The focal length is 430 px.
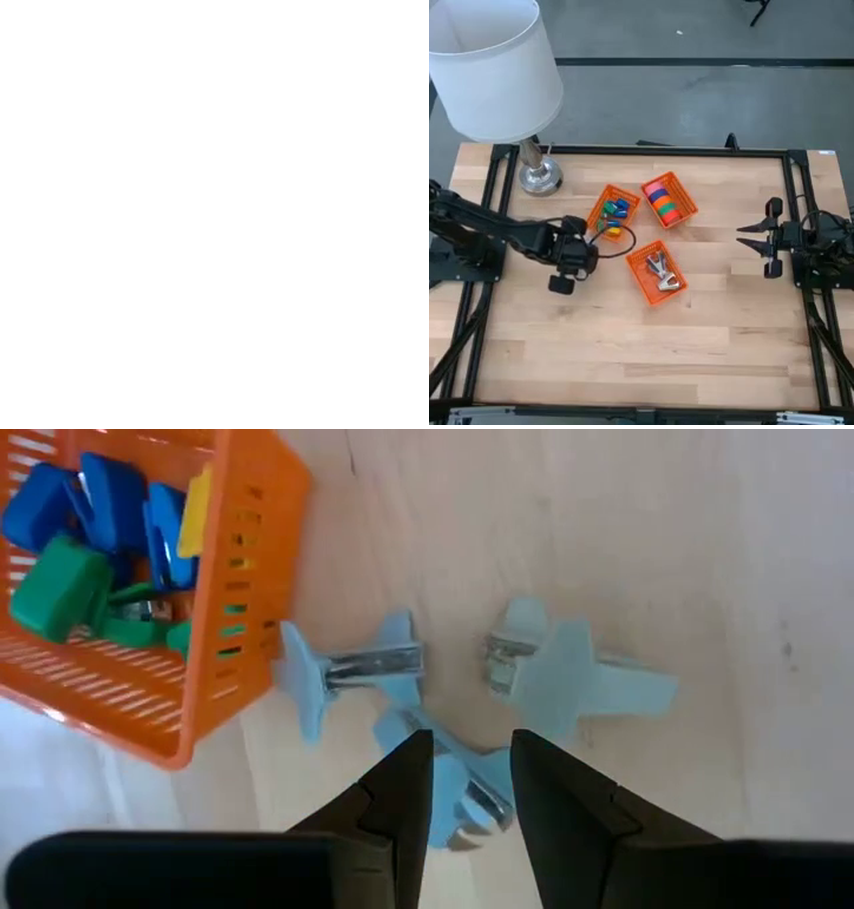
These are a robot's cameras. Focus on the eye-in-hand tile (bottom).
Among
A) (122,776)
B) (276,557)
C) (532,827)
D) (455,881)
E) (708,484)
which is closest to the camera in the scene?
(532,827)

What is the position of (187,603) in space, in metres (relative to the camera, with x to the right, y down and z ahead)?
(-0.104, -0.030, 0.183)

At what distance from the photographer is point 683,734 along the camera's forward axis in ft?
0.46

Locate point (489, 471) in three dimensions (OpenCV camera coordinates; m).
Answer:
(0.020, -0.069, 0.148)

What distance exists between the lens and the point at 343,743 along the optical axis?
7.07 inches

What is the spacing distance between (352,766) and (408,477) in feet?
0.38

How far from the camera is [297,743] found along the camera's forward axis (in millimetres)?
186

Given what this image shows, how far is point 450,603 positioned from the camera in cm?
15.8

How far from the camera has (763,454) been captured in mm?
125

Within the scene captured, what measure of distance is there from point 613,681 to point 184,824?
8.22 inches

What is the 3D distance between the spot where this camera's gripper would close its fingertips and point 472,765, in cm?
4.7

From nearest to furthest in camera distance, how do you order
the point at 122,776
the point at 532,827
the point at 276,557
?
the point at 532,827 < the point at 276,557 < the point at 122,776

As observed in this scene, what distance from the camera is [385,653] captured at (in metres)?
0.16

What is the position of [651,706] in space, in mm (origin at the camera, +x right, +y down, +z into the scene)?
(70, 11, 136)

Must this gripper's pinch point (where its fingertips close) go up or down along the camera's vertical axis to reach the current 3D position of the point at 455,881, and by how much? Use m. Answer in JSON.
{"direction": "down", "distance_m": 0.065}

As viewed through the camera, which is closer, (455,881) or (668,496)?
(668,496)

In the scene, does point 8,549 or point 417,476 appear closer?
point 417,476

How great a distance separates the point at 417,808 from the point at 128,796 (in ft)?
0.71

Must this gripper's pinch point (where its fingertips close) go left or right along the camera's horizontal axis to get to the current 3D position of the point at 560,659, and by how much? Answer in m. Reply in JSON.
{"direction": "right", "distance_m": 0.030}

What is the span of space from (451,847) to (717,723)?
105mm

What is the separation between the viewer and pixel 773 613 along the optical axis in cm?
12.9

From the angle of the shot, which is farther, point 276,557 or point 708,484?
point 276,557

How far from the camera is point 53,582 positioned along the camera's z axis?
16.0 centimetres

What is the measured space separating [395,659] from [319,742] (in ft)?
0.18

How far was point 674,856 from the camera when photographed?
0.05 m

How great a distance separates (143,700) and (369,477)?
0.12 metres

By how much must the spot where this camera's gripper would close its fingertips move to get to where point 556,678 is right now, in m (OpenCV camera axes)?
(0.029, -0.018, 0.025)
